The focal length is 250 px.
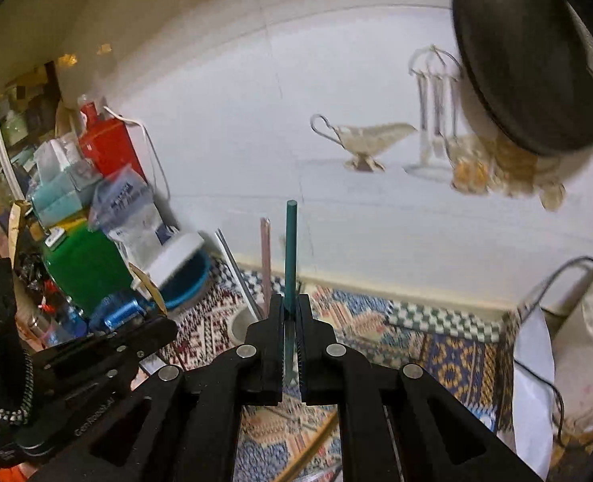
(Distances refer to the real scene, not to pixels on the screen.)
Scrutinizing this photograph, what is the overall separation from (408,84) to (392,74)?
0.072ft

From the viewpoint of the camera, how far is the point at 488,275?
0.306 metres

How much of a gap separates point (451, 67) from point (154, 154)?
555 millimetres

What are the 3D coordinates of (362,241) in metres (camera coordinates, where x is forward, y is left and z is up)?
(0.382, -0.105, 0.000)

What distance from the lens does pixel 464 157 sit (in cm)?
23.4

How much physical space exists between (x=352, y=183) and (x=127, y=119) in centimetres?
50.7

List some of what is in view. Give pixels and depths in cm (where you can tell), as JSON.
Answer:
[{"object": "green chopstick", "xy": [290, 249], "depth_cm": 13.3}, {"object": "black cable", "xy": [550, 279]}, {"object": "dark pan", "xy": [532, 57]}]

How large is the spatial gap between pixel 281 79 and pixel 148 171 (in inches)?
16.14

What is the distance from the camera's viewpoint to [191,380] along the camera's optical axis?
65mm

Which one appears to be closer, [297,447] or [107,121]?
[297,447]

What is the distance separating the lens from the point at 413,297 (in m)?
0.389

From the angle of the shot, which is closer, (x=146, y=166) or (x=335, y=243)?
(x=335, y=243)

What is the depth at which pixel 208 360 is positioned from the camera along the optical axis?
0.392m

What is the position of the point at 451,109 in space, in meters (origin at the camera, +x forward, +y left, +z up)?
(0.207, -0.176, 0.147)

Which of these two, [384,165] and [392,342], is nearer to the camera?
[384,165]

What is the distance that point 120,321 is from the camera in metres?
0.418

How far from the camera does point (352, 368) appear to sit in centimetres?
6.9

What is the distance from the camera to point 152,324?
5.67 inches
